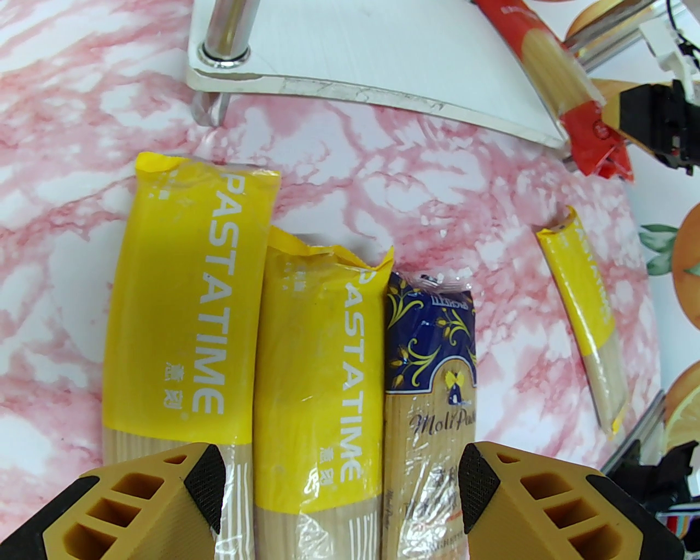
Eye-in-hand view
1. Suppose a hand passes sideways just in front of the lens, blocking the wide yellow pack near <319, 370> later than the yellow-sleeved spaghetti pack near <565, 244>. From which side, right or left, did it enter?
[A] left
[B] right
B
2. If you subtract the horizontal image position of the yellow-sleeved spaghetti pack near <565, 244> from that of the wide yellow pack near <319, 370>, measured from the left edge, is the result positive?
[A] yes
[B] no
B
3. If you spun the picture half a turn, which of the yellow-sleeved spaghetti pack near <565, 244> or the wide yellow pack near <319, 370> would sit lower in the frame?
[A] the wide yellow pack
[B] the yellow-sleeved spaghetti pack
B
